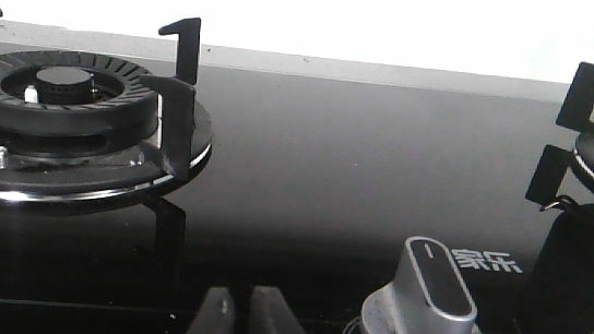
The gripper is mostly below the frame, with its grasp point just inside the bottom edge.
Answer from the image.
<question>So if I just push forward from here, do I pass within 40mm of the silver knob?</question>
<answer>no</answer>
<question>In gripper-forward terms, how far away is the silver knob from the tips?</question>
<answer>around 47mm</answer>
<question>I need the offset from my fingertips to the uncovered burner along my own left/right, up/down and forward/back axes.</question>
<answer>left by 93mm, up by 6mm, forward by 177mm</answer>
